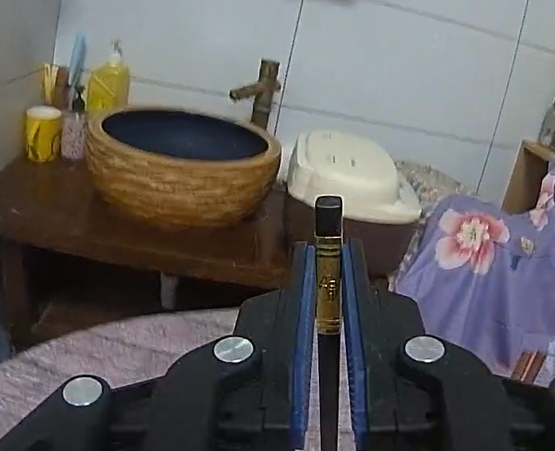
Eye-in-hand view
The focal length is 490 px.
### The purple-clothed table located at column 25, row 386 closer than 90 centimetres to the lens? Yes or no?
yes

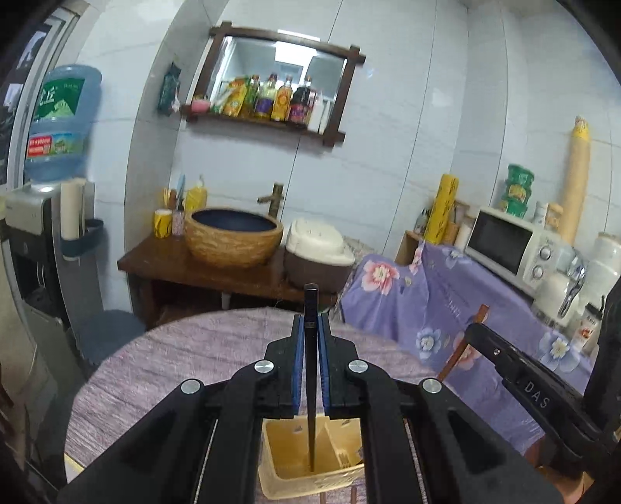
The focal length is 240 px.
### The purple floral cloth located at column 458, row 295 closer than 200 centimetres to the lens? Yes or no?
yes

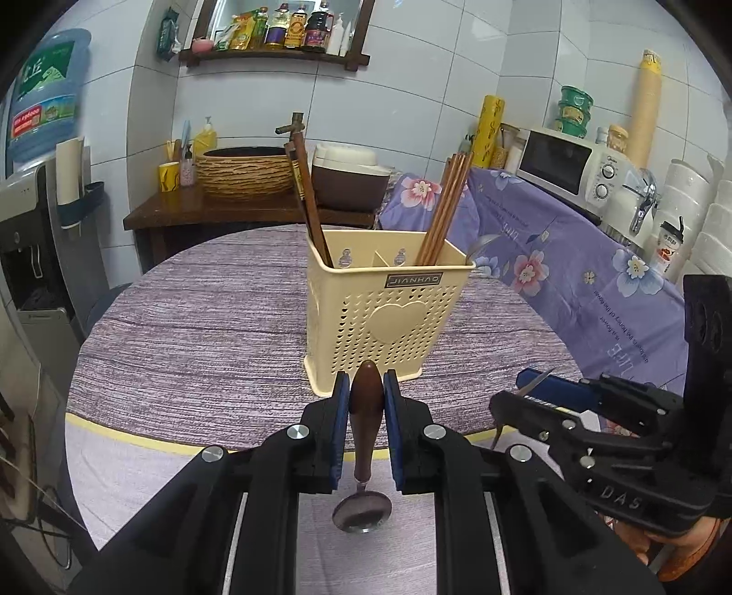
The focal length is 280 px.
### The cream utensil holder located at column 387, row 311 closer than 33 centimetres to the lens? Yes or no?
yes

